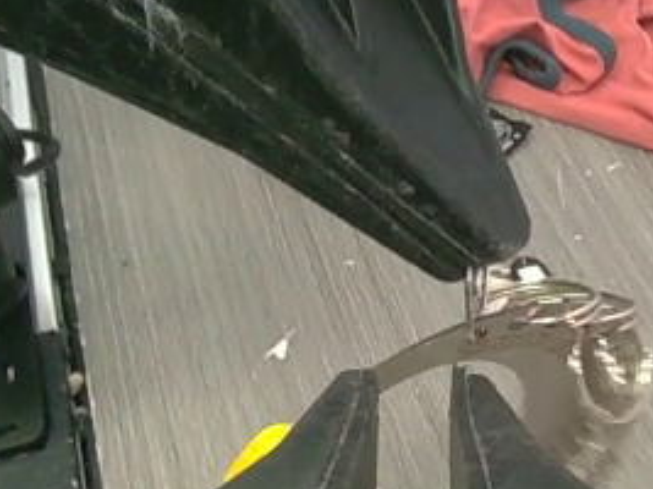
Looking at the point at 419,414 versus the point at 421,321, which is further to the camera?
the point at 421,321

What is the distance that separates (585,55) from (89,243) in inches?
13.17

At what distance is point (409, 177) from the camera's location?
12.7 centimetres

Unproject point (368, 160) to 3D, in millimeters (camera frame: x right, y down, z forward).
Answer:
(6, -11, 125)

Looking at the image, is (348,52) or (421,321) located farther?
(421,321)

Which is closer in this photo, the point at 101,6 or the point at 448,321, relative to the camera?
the point at 101,6

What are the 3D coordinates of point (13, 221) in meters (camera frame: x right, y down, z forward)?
(-0.177, -0.013, 0.568)

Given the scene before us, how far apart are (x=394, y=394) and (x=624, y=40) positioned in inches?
12.22

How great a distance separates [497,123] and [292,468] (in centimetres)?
53.3

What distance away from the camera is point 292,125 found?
123 millimetres

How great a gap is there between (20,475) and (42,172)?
0.21 meters

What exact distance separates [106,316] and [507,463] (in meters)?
0.45

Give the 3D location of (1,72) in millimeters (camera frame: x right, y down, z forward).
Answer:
(-211, -112, 655)

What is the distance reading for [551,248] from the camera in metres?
0.55

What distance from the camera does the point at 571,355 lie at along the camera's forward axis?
15.1 centimetres

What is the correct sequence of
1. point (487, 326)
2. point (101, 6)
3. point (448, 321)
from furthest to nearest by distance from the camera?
point (448, 321) → point (487, 326) → point (101, 6)

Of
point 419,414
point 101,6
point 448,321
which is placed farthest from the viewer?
point 448,321

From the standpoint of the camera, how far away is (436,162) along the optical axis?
0.420 ft

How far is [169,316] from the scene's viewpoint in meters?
0.53

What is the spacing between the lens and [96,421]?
48.7 cm

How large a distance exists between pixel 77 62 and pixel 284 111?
0.083 feet

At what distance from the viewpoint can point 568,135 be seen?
612mm

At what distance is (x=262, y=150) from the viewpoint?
0.13 metres
